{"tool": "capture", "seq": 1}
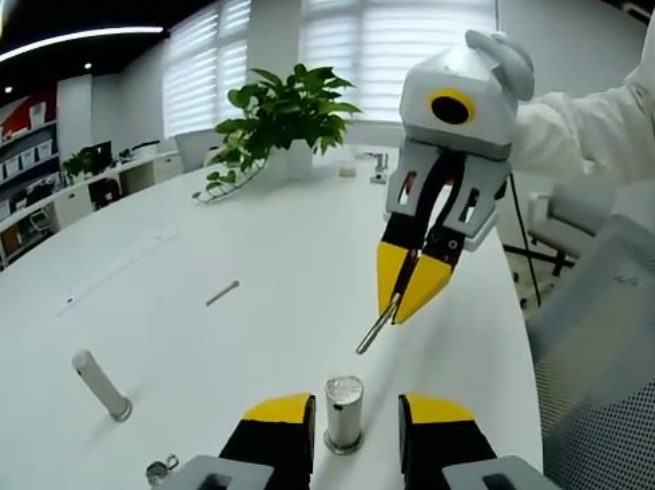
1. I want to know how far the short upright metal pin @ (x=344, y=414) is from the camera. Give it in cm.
Somewhere near 12.7 cm.
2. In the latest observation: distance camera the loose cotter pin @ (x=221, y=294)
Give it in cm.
31.8 cm or so.
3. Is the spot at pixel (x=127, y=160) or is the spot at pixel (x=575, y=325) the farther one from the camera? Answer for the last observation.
The spot at pixel (x=127, y=160) is farther.
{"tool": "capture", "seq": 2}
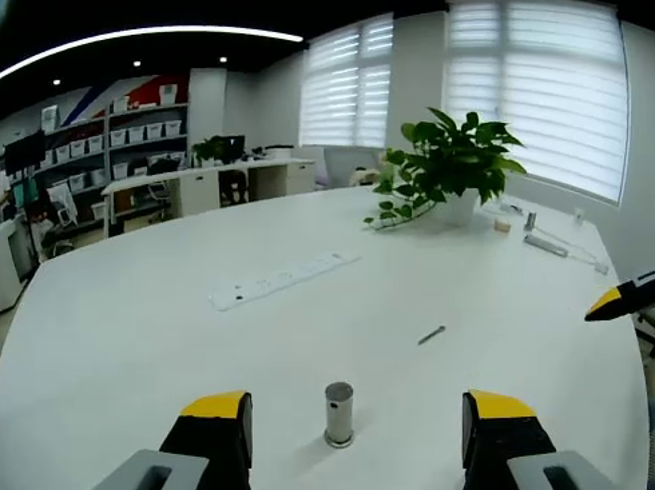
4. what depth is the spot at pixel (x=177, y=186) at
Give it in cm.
About 256.9 cm from the camera.
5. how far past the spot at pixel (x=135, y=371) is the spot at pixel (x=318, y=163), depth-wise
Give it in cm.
Roughly 356.0 cm farther from the camera.
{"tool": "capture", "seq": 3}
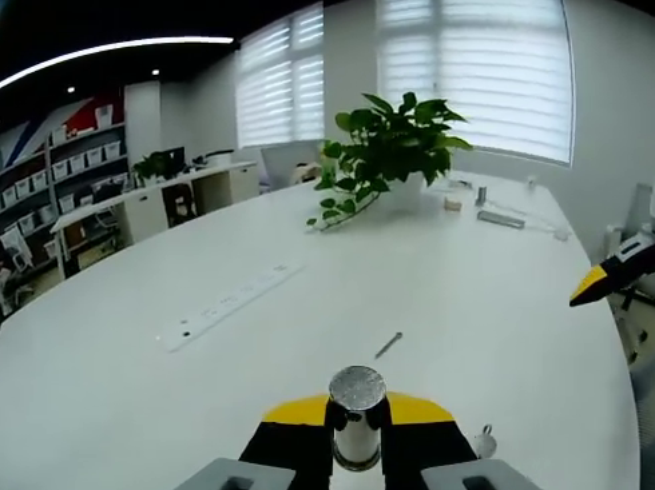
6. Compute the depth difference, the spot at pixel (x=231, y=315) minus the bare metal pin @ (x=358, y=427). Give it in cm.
by 30.9 cm
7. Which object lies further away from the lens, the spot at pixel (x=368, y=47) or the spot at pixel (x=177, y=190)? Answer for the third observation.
The spot at pixel (x=177, y=190) is deeper.
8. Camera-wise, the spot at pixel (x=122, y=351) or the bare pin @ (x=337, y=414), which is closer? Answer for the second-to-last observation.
The bare pin @ (x=337, y=414), I think.
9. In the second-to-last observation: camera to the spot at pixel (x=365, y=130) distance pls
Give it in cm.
Somewhere near 318.6 cm.
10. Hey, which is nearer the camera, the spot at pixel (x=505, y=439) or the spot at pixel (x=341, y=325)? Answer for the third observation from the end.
The spot at pixel (x=505, y=439) is nearer the lens.
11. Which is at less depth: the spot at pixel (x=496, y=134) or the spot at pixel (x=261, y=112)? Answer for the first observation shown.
The nearer one is the spot at pixel (x=496, y=134).
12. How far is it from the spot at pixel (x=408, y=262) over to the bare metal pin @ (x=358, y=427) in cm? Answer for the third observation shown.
Best guess: 45.6 cm.
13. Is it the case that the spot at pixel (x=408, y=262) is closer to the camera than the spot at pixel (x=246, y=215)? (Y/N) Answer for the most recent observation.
Y.
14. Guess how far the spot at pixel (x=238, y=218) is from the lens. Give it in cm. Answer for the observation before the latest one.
Its depth is about 83.2 cm.
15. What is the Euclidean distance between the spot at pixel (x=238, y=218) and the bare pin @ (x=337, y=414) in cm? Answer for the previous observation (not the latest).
It's about 74.3 cm.
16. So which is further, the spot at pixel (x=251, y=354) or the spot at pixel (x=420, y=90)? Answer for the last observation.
The spot at pixel (x=420, y=90).
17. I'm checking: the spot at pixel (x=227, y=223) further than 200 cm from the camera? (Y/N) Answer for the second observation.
N.
